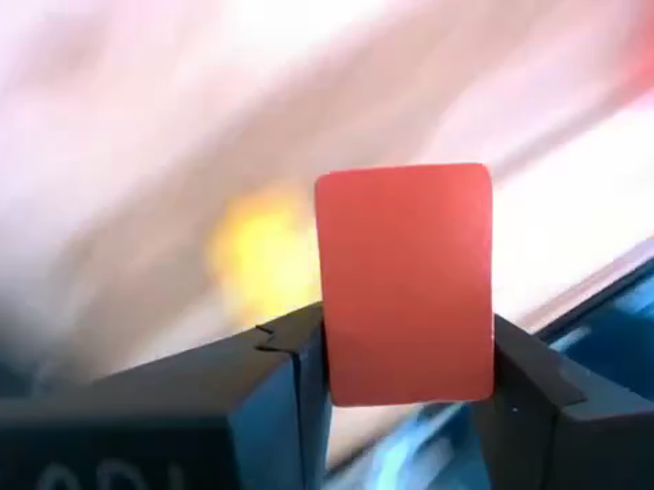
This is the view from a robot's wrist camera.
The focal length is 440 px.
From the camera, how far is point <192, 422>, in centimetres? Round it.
approximately 4 cm
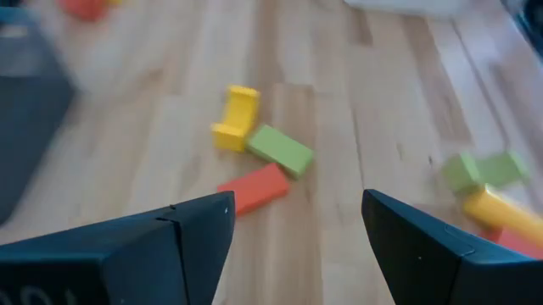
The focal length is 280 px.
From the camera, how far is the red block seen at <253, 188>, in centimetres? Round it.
approximately 25 cm
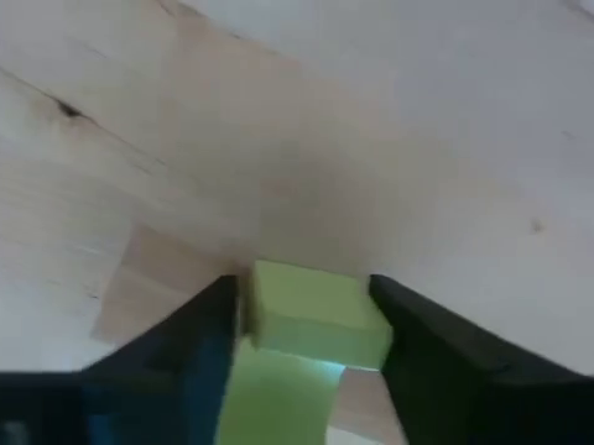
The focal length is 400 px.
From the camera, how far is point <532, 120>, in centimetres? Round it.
approximately 11 cm
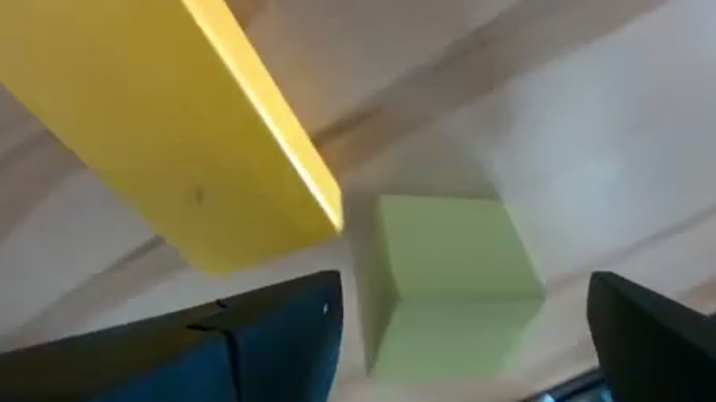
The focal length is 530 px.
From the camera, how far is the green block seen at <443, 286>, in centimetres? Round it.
approximately 9 cm
